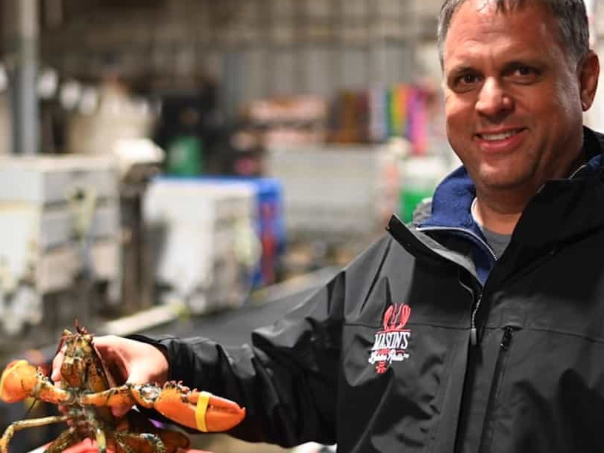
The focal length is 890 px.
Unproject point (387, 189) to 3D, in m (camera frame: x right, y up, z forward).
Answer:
(1.10, 0.47, 11.40)

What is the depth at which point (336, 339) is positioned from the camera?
2170 millimetres

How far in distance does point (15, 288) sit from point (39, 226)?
0.46 metres

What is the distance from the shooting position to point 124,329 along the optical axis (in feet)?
19.2

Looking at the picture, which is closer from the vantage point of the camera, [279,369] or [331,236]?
[279,369]

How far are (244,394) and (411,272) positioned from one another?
1.74 feet

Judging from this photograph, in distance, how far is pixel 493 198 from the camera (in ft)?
6.36

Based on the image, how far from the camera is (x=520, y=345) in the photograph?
1.73 metres

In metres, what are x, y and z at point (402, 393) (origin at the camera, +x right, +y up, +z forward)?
(0.21, -0.35, 1.87)

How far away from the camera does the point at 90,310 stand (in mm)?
6052

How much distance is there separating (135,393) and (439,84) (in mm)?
15567

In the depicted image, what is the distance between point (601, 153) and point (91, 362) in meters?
1.17

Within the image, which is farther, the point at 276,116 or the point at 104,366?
the point at 276,116

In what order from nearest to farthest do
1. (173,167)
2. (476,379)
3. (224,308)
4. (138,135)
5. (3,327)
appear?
(476,379), (3,327), (224,308), (138,135), (173,167)

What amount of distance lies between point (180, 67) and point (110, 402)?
18905mm

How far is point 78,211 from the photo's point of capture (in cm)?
581

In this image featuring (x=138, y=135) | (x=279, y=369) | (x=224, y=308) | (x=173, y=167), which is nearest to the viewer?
(x=279, y=369)

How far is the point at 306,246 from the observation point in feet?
37.5

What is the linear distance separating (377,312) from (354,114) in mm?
16253

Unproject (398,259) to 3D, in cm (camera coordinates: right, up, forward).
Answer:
(23, -8, 209)

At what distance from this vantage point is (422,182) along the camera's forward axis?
1016 centimetres

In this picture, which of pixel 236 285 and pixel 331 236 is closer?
pixel 236 285

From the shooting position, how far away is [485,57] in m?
1.81
